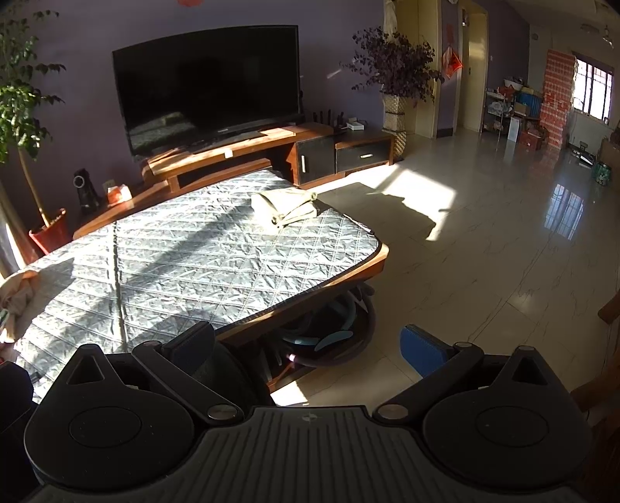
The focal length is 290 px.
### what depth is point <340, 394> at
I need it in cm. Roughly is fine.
about 81 cm

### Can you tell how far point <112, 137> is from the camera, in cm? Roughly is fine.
about 129 cm

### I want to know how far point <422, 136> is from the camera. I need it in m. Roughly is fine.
about 2.91 m

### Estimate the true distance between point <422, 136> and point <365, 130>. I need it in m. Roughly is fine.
about 1.25 m

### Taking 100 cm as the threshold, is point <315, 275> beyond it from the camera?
nope

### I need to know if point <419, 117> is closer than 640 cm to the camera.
yep

